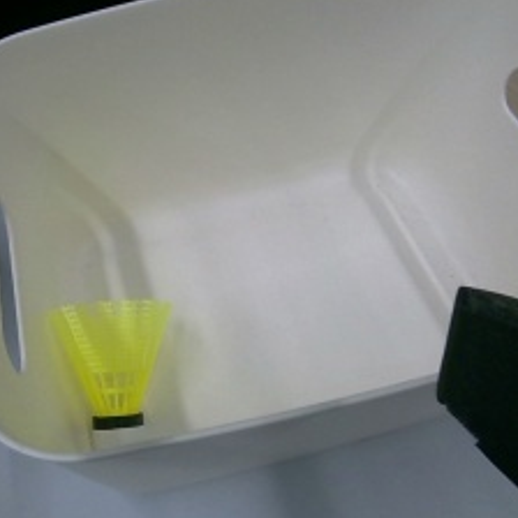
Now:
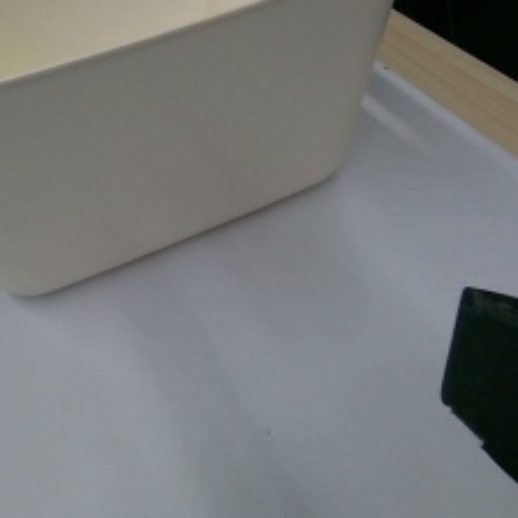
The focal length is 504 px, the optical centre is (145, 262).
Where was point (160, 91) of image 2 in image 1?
[372, 410]
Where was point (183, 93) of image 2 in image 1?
[400, 404]
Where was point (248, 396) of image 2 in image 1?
out of view
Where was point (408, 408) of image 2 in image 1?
out of view
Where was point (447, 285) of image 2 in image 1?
out of view
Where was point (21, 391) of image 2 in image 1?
out of view
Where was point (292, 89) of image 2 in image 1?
out of view
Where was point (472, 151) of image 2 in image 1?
out of view
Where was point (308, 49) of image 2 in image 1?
out of view
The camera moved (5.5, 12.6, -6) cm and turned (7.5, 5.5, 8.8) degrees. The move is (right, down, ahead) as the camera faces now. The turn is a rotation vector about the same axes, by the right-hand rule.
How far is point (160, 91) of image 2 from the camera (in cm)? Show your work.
Same point in image 1: (372, 410)
Lens distortion: small
Without the rotation = (372, 410) rotated by (-7.5, -5.5, -8.8) degrees = (349, 443)
Disparity in y = 443 - 91 = 352 px
Pixels from centre = 443 - 262 = 181 px
Depth = (focal length · move down - pixels from centre · move ahead) / disparity = (504 · 12.6 - 181 · (-6)) / 352 = (6350.4 - (-1086)) / 352 = 7436.4 / 352 = 21.1 cm
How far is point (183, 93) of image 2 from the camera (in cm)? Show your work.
Same point in image 1: (400, 404)
Lens distortion: small
Without the rotation = (400, 404) rotated by (-7.5, -5.5, -8.8) degrees = (374, 432)
Disparity in y = 432 - 93 = 339 px
Pixels from centre = 432 - 262 = 170 px
Depth = (focal length · move down - pixels from centre · move ahead) / disparity = (504 · 12.6 - 170 · (-6)) / 339 = (6350.4 - (-1020)) / 339 = 7370.4 / 339 = 21.7 cm
